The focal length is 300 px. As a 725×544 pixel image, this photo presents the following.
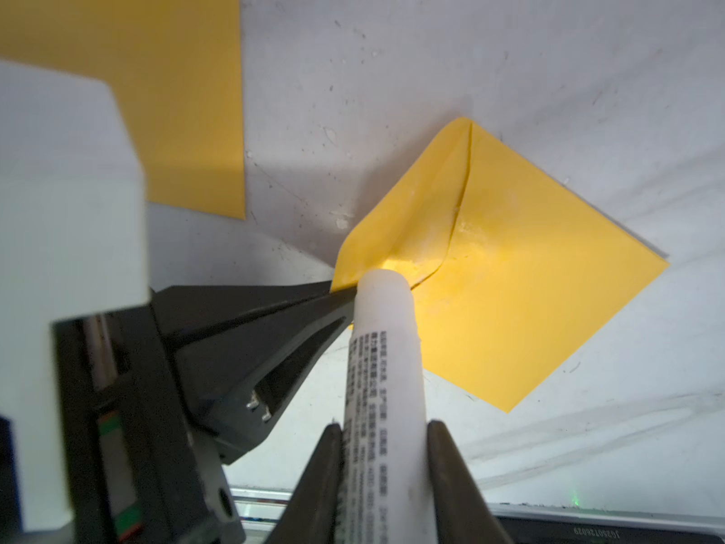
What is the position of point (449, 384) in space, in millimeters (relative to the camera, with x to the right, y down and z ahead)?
(52, 62, 180)

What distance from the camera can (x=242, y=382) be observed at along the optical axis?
100 mm

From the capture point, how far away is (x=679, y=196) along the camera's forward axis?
119 millimetres

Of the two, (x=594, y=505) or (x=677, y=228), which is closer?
(x=677, y=228)

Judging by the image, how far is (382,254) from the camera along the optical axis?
0.14 m

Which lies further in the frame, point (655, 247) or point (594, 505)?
point (594, 505)

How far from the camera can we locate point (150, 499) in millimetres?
80

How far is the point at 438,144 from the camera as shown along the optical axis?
11.9 cm

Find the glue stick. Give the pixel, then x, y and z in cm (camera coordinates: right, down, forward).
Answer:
(385, 358), at (0.7, 2.4, 9.1)

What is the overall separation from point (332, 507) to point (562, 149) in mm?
137

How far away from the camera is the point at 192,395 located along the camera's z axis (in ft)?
0.30

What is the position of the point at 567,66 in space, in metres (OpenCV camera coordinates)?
(0.075, -0.070, 0.105)

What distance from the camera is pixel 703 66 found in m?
0.10

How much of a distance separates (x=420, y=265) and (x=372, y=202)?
36 millimetres

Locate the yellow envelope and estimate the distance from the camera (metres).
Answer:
[517,293], 0.147 metres

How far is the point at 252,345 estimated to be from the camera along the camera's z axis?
4.23 inches

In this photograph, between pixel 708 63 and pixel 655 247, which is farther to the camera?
pixel 655 247

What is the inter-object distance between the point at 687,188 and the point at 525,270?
0.07 meters

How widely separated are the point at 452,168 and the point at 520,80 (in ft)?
0.12

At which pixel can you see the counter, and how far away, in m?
(564,94), 0.108 m
